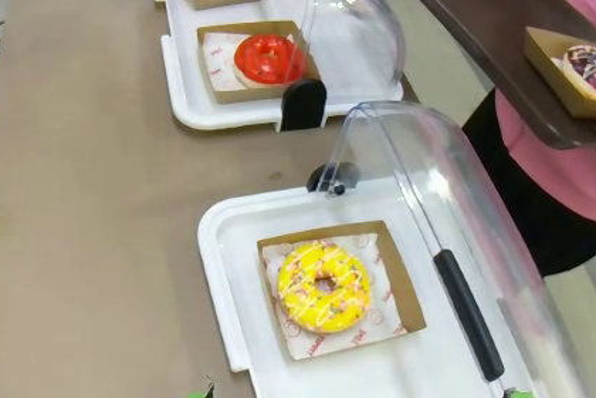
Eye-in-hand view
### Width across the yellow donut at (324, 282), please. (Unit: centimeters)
9.0 cm

